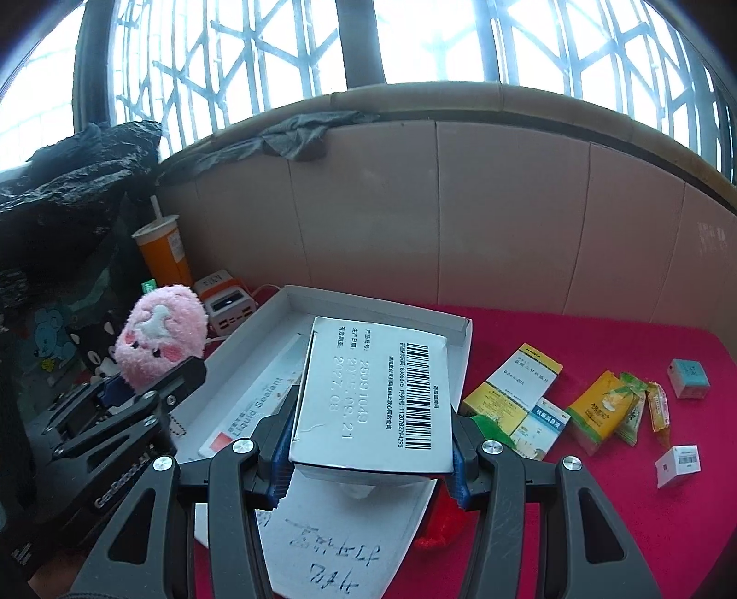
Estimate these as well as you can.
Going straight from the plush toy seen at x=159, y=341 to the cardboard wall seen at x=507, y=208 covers 0.368 m.
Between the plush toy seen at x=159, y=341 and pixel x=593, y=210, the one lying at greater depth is pixel x=593, y=210.
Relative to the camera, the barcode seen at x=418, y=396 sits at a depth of 0.090 m.
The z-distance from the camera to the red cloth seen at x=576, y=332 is 0.315 m.
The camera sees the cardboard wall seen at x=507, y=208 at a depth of 0.298 m.
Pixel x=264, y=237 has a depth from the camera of 0.421 m.
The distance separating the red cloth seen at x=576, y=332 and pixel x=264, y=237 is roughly 0.490 m.
